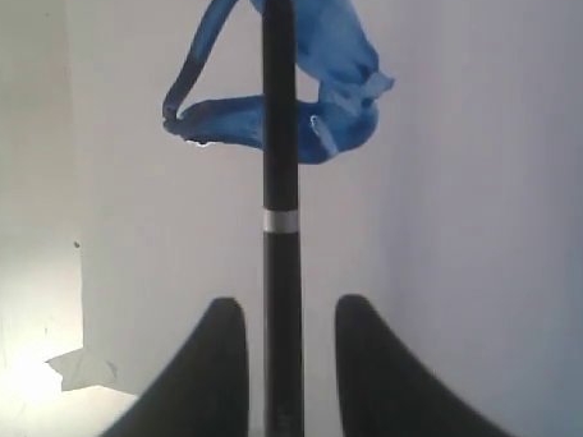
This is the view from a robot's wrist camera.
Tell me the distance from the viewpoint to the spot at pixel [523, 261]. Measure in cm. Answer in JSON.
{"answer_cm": 15.6}
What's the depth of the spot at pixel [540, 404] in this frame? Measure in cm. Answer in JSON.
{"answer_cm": 15.5}
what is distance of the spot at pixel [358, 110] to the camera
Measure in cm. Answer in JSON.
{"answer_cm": 19.1}
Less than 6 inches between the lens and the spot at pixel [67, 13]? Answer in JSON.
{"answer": false}
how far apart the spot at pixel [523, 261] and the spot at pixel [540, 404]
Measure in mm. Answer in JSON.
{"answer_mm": 34}
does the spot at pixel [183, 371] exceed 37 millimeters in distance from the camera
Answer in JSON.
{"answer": true}
